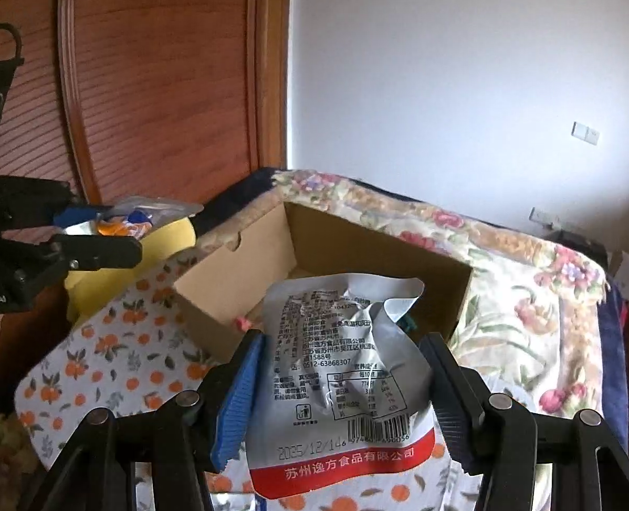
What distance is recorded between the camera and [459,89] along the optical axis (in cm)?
153.2

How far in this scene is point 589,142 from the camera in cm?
123.2

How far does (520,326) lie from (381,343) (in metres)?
0.888

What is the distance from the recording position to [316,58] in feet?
6.170

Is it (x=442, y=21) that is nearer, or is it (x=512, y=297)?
(x=512, y=297)

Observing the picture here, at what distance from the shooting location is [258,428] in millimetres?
92

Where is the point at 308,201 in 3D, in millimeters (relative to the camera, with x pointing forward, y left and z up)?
(1233, 22, 207)

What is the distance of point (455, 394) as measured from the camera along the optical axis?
79mm

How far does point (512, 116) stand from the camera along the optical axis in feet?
4.745

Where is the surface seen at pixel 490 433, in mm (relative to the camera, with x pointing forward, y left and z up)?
(64, -44, -46)

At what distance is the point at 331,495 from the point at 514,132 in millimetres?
1906

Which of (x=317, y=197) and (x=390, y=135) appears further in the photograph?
(x=390, y=135)

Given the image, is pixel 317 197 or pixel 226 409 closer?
pixel 226 409

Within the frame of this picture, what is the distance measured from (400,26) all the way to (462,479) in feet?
6.658

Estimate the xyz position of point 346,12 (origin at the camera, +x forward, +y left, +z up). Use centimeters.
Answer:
(159.3, -16.5, 151.0)

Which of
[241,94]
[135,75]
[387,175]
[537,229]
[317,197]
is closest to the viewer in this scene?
[135,75]

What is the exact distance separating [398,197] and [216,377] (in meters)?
1.350

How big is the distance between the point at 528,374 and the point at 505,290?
0.322 meters

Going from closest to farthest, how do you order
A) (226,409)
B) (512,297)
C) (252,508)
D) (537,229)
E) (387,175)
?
1. (226,409)
2. (252,508)
3. (512,297)
4. (537,229)
5. (387,175)

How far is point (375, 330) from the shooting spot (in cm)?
10.7

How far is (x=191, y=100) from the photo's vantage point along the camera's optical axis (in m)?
0.907

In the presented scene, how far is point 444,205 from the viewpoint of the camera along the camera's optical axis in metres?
1.989

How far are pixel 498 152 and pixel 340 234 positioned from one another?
5.338 ft
